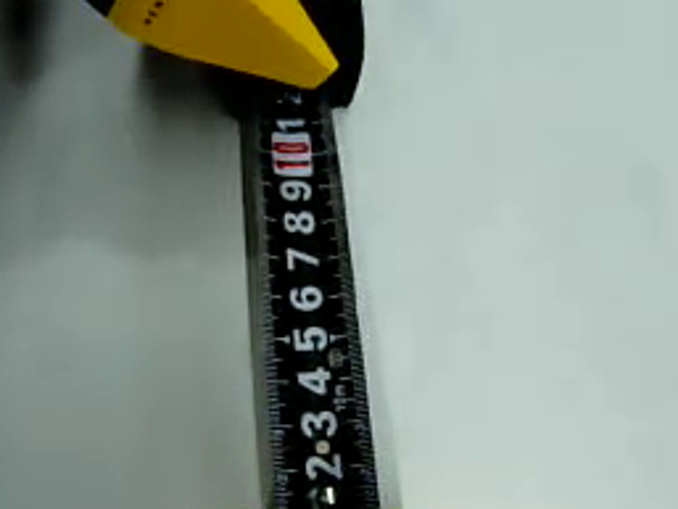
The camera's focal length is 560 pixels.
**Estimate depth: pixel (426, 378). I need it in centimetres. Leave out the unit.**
13.9

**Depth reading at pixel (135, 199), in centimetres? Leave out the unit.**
15.6

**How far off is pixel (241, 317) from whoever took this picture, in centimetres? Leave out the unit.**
14.4

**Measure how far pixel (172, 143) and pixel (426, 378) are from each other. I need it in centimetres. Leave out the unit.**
10.0

